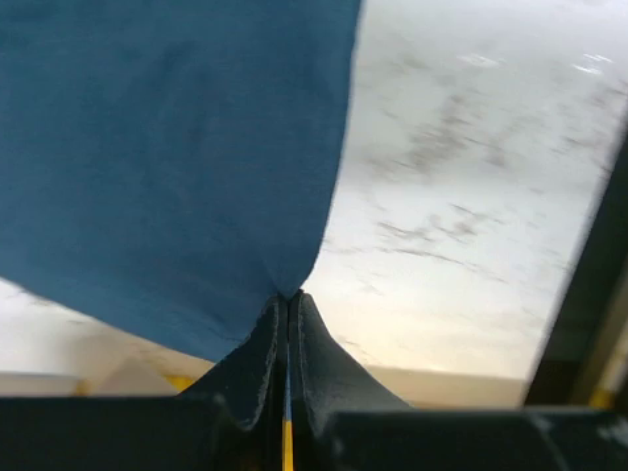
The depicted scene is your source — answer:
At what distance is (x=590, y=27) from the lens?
0.672ft

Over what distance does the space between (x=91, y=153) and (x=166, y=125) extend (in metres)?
0.041

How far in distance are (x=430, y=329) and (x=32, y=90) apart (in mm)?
227

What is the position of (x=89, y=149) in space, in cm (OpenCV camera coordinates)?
(-10.6, -4.0, 23.8)

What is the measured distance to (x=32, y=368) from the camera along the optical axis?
0.308 metres

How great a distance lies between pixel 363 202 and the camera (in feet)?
0.806

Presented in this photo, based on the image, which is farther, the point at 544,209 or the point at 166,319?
the point at 166,319

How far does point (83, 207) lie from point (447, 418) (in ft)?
0.822

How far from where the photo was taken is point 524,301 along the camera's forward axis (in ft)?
0.880

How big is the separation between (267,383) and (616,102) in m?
0.205

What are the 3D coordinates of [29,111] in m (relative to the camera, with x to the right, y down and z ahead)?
(-0.130, -0.057, 0.231)

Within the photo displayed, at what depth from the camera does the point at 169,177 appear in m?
0.242

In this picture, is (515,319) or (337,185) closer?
(337,185)

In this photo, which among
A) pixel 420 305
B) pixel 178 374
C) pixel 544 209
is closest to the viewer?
pixel 544 209

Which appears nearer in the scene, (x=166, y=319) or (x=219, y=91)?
(x=219, y=91)

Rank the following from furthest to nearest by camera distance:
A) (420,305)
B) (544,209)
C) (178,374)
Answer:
(178,374)
(420,305)
(544,209)

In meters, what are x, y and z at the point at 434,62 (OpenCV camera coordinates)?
(0.049, -0.071, 0.214)

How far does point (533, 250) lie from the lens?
25.3cm

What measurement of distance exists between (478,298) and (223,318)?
0.433 feet

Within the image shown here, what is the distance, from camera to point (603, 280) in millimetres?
260

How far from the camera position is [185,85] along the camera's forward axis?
0.222m

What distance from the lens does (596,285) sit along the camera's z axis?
26.1cm

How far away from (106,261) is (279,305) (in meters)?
0.162
